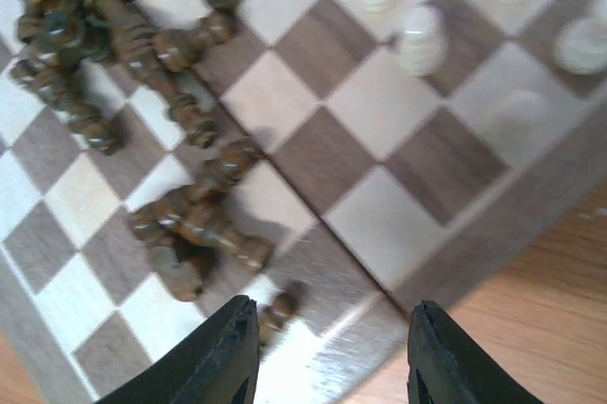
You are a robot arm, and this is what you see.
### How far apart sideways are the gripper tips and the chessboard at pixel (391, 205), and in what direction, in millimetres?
right 18 mm

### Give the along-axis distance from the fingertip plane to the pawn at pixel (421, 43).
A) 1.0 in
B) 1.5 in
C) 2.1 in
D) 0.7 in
C)

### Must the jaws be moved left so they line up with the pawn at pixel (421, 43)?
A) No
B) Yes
A)

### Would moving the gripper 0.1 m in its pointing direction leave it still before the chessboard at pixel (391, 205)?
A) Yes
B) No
B)

